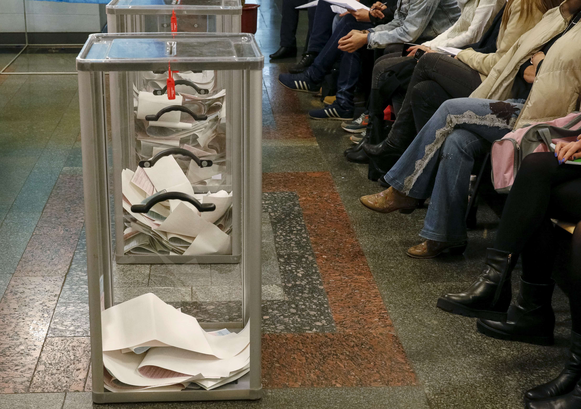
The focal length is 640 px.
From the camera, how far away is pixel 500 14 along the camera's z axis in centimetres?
318

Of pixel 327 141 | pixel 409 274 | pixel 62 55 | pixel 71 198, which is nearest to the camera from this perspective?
pixel 409 274

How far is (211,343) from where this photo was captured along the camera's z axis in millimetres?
1861

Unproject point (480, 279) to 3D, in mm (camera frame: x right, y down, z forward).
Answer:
(626, 249, 2107)

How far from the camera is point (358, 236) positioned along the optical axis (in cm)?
285

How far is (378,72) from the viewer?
3.51 meters

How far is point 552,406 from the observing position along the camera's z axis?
5.75 ft

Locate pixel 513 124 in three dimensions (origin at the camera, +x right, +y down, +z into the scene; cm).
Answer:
(88, -31, 251)

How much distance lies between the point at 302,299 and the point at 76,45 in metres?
4.92

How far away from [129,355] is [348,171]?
2.04m

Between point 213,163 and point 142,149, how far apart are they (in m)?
0.22

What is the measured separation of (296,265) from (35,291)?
991mm

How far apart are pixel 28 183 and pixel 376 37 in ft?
7.16

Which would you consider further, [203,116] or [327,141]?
[327,141]

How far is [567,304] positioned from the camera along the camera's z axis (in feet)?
7.74

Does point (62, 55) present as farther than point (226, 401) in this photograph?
Yes

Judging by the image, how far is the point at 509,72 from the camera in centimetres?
263

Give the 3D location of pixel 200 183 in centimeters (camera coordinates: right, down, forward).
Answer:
(-27, -6, 190)

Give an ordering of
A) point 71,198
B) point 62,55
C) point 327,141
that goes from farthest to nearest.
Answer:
point 62,55
point 327,141
point 71,198

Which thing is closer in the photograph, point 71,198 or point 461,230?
point 461,230

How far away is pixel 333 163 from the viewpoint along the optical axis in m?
3.71

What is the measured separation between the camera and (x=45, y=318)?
2152mm

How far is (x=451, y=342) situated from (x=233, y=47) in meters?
1.20
